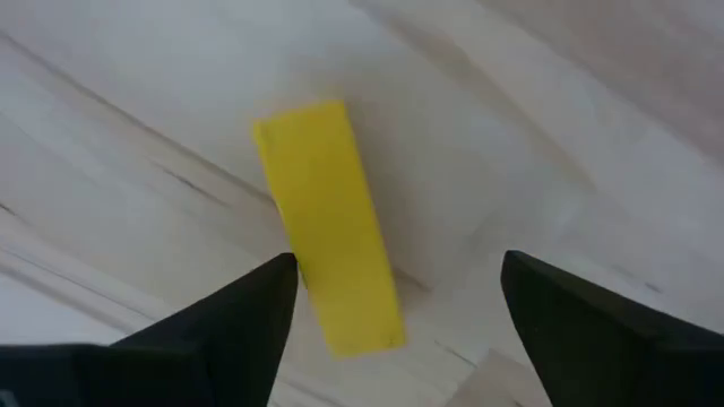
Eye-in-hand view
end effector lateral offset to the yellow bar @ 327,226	left 0.9 in
